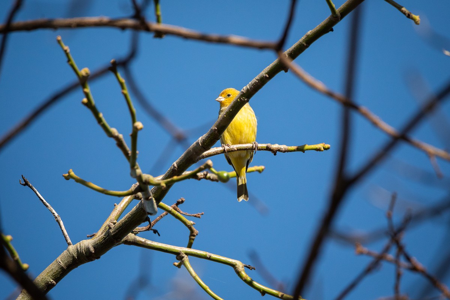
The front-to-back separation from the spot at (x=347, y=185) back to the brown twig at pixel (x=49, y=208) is 0.271 metres.
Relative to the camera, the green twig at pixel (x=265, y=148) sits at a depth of 0.787 metres.
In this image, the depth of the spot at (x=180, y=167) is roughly 0.719 metres.
